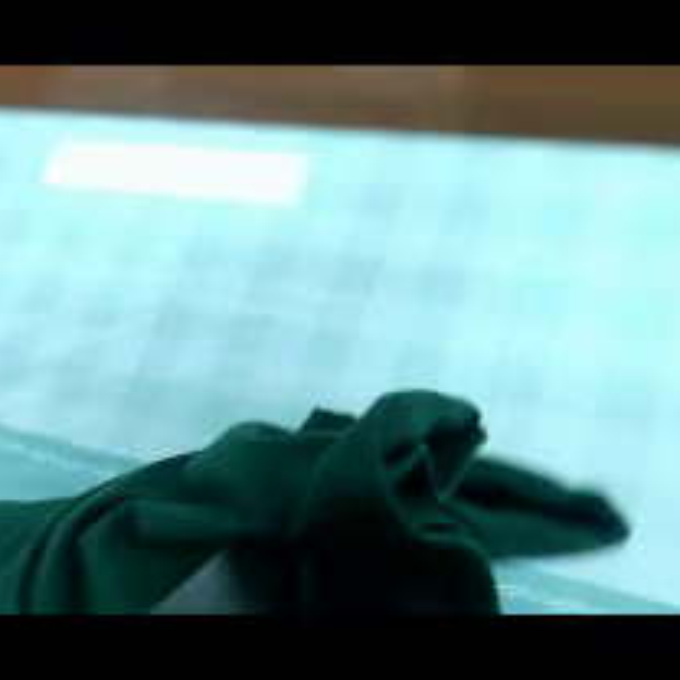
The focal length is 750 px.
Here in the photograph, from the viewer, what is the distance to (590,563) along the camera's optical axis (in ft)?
1.719

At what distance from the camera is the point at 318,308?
67.0 centimetres

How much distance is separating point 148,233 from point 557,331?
40.7cm

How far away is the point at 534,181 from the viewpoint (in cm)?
68.1

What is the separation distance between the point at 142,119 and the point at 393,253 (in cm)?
35.0

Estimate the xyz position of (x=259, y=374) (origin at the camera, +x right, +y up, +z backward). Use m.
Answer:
(-0.070, -0.030, -0.652)

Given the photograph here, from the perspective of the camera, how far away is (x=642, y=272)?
0.620m

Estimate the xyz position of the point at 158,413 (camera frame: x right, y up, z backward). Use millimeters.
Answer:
(-162, -65, -656)

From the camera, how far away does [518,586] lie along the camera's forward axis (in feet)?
1.731

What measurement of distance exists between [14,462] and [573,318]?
1.655 ft

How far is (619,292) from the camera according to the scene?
0.615 metres

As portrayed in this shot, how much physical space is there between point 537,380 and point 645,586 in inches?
6.54

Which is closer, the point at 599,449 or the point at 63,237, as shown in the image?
the point at 599,449

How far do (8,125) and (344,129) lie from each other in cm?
41.8

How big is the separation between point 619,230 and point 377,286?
0.202 m

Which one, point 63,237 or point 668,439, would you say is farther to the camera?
point 63,237

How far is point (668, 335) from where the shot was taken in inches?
23.22

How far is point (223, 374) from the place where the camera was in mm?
660

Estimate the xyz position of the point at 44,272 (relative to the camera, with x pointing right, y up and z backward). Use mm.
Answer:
(-307, 70, -764)

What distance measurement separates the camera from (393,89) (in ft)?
2.502
